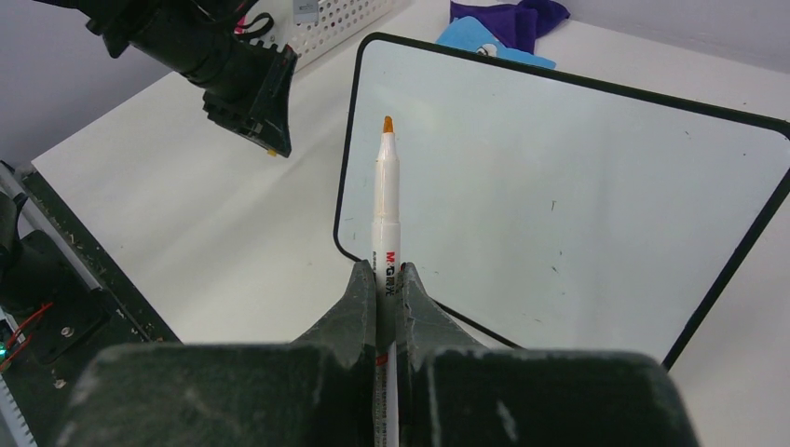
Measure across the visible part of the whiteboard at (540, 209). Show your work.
Real size ≈ 29.6 cm
Edges: (344, 166), (744, 254)
Apparent size = sqrt((744 - 344)^2 + (254 - 166)^2) = 410 px
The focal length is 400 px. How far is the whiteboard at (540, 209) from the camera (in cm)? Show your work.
Depth = focal length * real size / apparent size = 400 * 29.6 / 410 = 28.9 cm
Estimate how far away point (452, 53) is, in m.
0.29
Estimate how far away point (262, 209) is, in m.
0.49
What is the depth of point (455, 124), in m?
0.30
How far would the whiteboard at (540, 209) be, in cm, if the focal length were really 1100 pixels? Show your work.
Depth = focal length * real size / apparent size = 1100 * 29.6 / 410 = 79.4 cm
